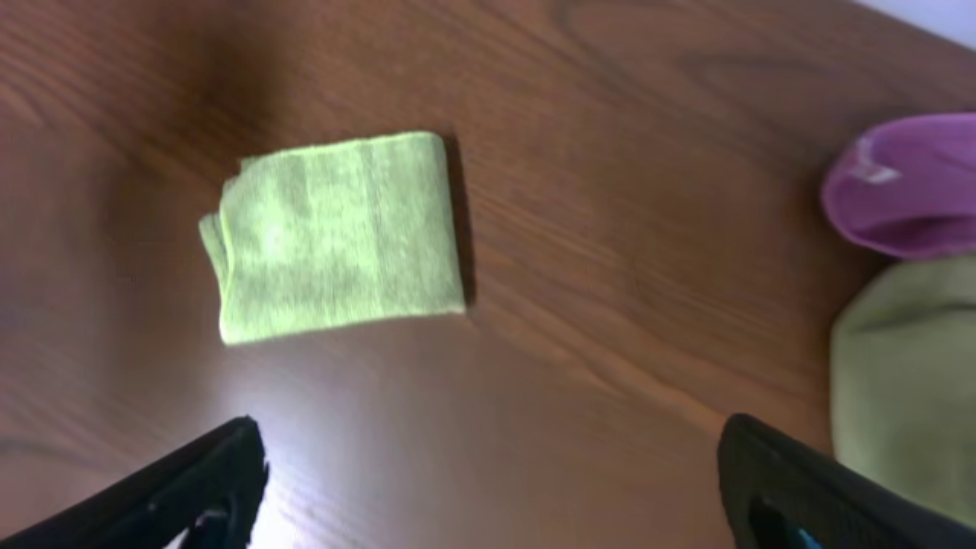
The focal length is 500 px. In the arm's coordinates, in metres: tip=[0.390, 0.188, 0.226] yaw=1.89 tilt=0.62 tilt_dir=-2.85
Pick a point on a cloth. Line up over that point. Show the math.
Cloth: at (327, 235)
Going straight down, the gripper lands at: (478, 392)
Gap right in the image ≈ -0.096 m
Gap up in the image ≈ 0.096 m
Image right, in the arm's axes = (cos(yaw), sin(yaw)) = (cos(1.89), sin(1.89)) = (-0.314, 0.949)
Image up, in the arm's axes = (-sin(yaw), cos(yaw)) = (-0.949, -0.314)
Move = gap right × image right + gap up × image up = -0.096 × (-0.314, 0.949) + 0.096 × (-0.949, -0.314) = (-0.061, -0.121) m
New position = tip + move = (0.390, 0.188) + (-0.061, -0.121) = (0.329, 0.067) m
Length of the move = √((-0.061)² + (-0.121)²) = 0.136 m
Lined up already (within 0.02 m)? 0.136 ≥ 0.02, so no
